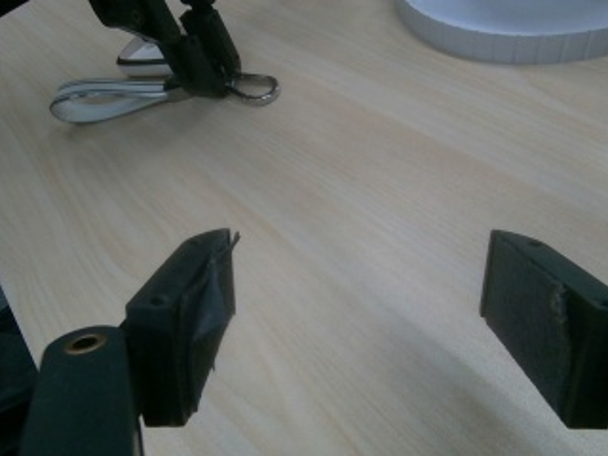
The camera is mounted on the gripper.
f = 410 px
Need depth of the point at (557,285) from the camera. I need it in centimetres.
7.2 cm
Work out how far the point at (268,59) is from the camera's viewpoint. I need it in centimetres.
25.9 cm
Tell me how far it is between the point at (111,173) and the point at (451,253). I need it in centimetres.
18.6 cm
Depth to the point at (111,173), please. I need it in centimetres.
23.5 cm
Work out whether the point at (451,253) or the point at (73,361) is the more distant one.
The point at (451,253)
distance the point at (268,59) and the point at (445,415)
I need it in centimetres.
22.1 cm
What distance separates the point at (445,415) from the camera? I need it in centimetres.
12.7 cm
